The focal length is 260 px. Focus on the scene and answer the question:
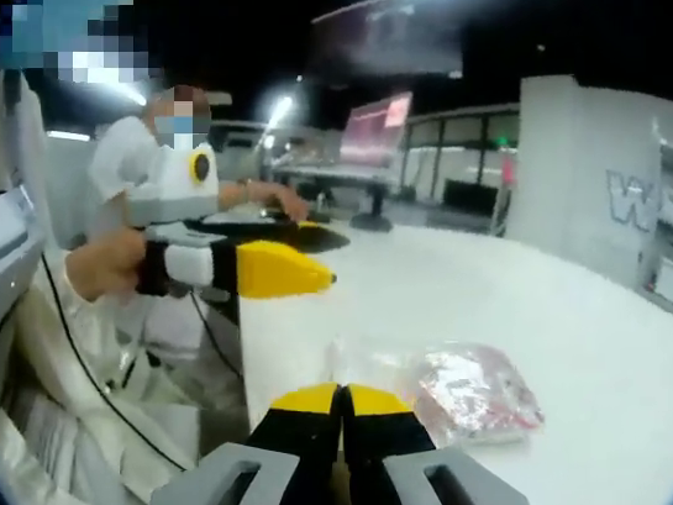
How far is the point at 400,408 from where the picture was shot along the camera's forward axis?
0.08 metres

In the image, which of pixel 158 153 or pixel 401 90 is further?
pixel 401 90

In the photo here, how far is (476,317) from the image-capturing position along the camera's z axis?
0.749 feet

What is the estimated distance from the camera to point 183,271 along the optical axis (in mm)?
131

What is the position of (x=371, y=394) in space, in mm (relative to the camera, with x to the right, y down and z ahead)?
(14, 56, 92)

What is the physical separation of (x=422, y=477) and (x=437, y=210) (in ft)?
7.93

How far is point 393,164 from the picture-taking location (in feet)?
2.08

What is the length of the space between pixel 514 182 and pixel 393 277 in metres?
2.98

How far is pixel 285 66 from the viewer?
321.0 cm

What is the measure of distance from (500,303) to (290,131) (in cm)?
496.4

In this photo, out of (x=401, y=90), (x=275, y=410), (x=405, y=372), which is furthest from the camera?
(x=401, y=90)

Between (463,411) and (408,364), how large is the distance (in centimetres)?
4.9

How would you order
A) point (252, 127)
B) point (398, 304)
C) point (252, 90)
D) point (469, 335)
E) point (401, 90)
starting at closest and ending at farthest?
point (469, 335) → point (398, 304) → point (401, 90) → point (252, 90) → point (252, 127)

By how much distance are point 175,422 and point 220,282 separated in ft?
0.82

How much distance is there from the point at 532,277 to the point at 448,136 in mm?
4317

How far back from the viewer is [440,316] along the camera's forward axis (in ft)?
0.74

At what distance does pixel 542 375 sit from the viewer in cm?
13.7

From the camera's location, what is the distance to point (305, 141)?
4.58 meters

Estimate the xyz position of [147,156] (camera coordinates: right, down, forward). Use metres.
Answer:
(-0.141, -0.074, 0.149)

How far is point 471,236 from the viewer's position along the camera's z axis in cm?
81.9

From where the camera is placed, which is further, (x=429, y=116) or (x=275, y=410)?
(x=429, y=116)

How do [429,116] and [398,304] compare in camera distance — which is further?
[429,116]

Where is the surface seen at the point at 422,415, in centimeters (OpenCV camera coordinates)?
(4.5, 8.3, 11.0)
